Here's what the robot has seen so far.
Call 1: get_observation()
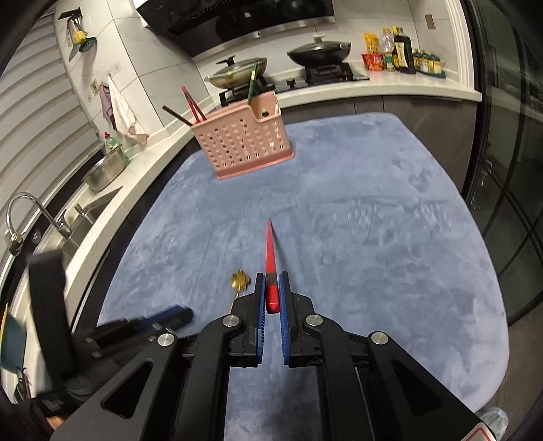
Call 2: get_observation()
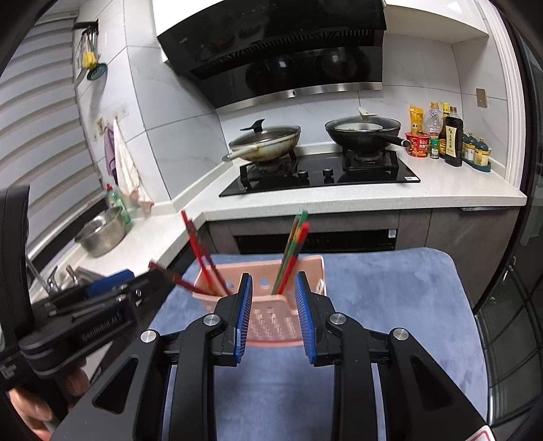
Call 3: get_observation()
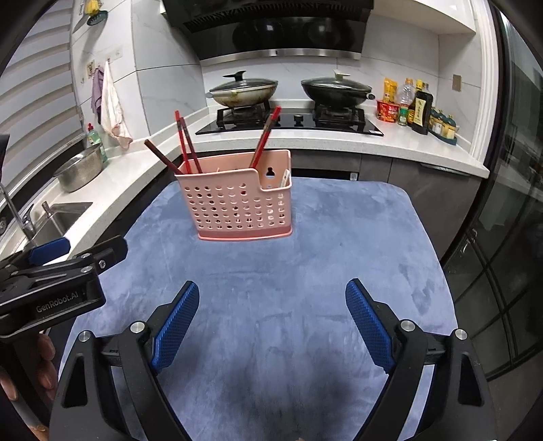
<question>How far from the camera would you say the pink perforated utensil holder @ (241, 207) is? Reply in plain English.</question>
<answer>Depth: 13.5 inches.</answer>
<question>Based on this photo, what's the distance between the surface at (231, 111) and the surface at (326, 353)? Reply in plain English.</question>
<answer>~40.6 inches</answer>
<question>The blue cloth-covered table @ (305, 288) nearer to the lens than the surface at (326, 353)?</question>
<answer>no</answer>
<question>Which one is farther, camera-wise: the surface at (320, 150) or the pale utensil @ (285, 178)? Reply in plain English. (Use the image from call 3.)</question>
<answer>The surface at (320, 150) lies farther out.</answer>
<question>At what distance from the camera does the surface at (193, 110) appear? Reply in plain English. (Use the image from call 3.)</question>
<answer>It's 39.0 inches away.</answer>
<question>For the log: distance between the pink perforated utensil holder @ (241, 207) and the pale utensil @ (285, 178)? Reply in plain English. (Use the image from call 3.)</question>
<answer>Around 3.5 inches.</answer>
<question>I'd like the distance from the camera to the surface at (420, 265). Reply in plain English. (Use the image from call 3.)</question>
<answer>12.4 inches, roughly.</answer>
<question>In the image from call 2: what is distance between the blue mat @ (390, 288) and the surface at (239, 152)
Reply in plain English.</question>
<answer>About 22.8 inches apart.</answer>
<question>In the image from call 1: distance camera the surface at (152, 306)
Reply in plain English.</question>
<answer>The camera is 11.4 inches from the surface at (152, 306).</answer>
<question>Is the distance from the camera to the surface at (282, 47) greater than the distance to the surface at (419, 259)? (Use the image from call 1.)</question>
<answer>yes</answer>
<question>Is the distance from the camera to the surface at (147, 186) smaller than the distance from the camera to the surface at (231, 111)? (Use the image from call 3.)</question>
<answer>yes</answer>
